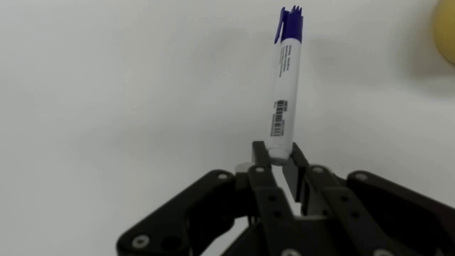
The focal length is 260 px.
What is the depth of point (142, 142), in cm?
31.7
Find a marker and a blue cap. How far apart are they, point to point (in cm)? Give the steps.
Marker: at (278, 143), depth ≈ 15.8 cm
Blue cap: at (291, 18), depth ≈ 18.9 cm
Offset across the image ≈ 9.0 cm
Depth offset = 18.9 − 15.8 = 3.1 cm
Straight-line distance = √(offset across the image² + depth offset²) = √(9.0² + 3.1²) = 9.5 cm
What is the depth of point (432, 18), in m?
0.25
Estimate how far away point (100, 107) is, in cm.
30.9
